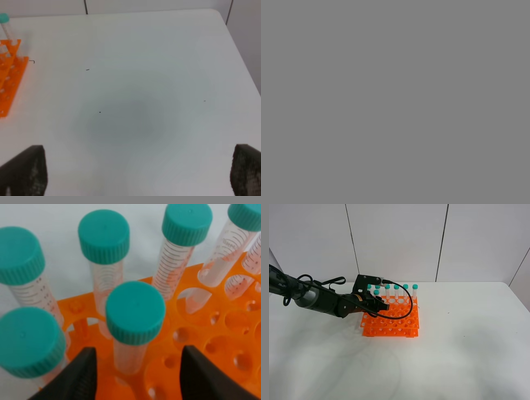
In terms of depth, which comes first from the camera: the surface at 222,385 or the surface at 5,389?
surface at 222,385
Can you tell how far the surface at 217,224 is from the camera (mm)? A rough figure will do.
282
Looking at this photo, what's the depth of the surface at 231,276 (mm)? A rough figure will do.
186
